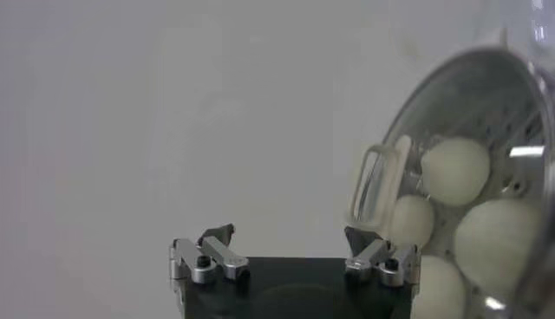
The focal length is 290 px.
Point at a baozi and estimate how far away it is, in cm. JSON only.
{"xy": [455, 170], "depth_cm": 31.4}
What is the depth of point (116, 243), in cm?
58.5
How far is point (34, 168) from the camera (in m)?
0.57
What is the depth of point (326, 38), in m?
0.61
